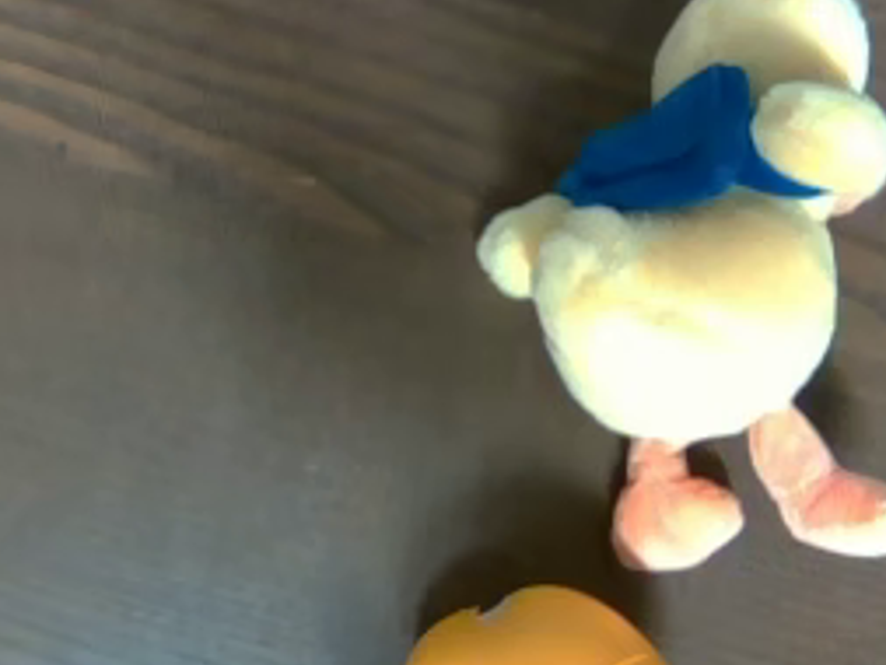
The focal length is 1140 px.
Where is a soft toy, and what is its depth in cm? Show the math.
Location: (670, 260)
Edges: (485, 265), (831, 242)
Size in pixels = √((831 - 485)² + (265 - 242)²) = 347 px
True size ≈ 8.0 cm
Distance from the camera = focal length × true size / size in pixels = 1140 × 8.0 / 347 = 26.3 cm
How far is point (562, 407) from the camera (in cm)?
30.0
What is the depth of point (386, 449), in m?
0.299
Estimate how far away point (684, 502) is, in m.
0.280
